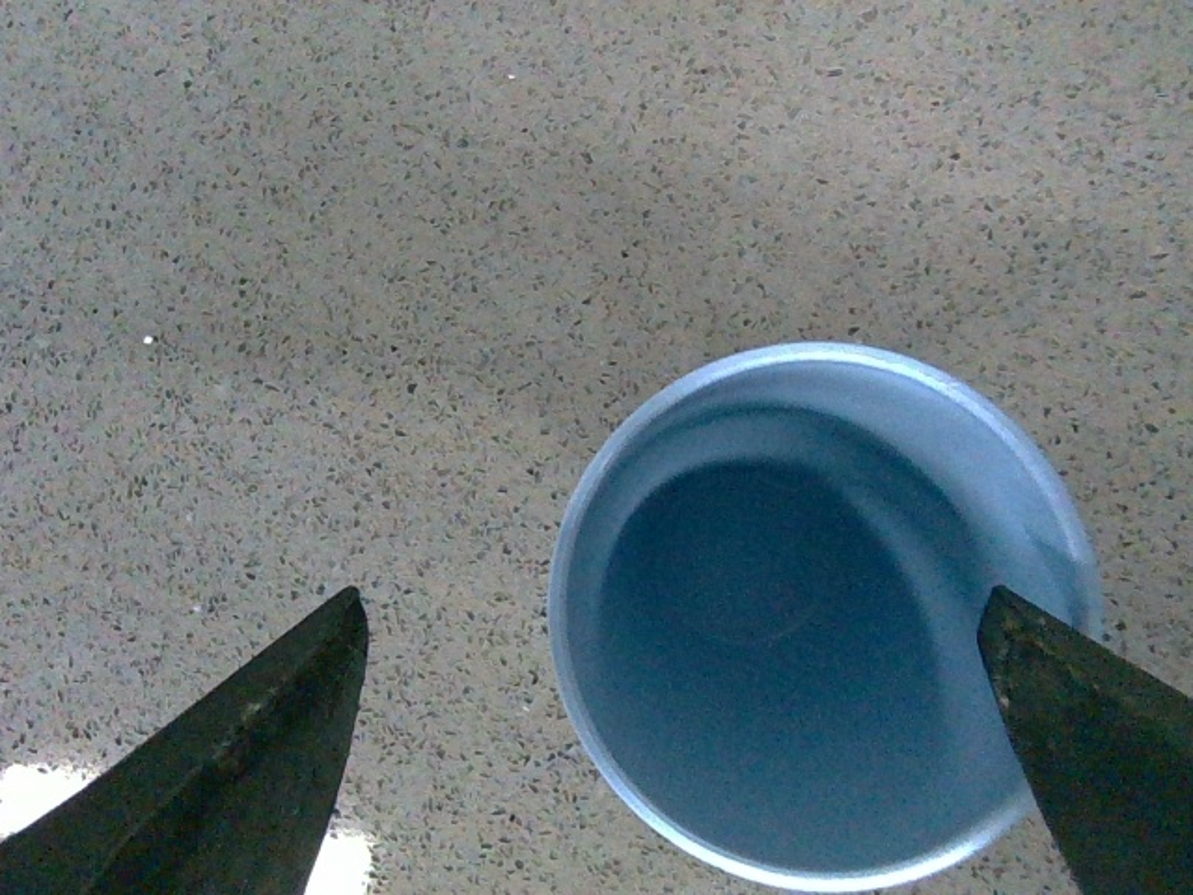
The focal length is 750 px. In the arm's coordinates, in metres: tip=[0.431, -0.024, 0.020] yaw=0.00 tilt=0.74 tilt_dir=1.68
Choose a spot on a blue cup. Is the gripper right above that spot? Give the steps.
Blue cup: pixel (789, 539)
Where the gripper would land: (656, 619)
Offset right in the picture ~ 0.038 m
Offset up in the picture ~ 0.023 m
Picture right, in the arm's axes = (cos(yaw), sin(yaw)) = (cos(0.00), sin(0.00)) = (1.000, 0.000)
Picture up, in the arm's axes = (-sin(yaw), cos(yaw)) = (0.000, 1.000)
Move = offset right * picture right + offset up * picture up = 0.038 * (1.000, 0.000) + 0.023 * (0.000, 1.000) = (0.038, 0.023) m
Goal = tip + move = (0.431, -0.024) + (0.038, 0.023) = (0.469, -0.001) m
Distance to move = sqrt(0.038**2 + 0.023**2) = 0.044 m
Lined up (within 0.02 m)? 0.044 >= 0.02, so no
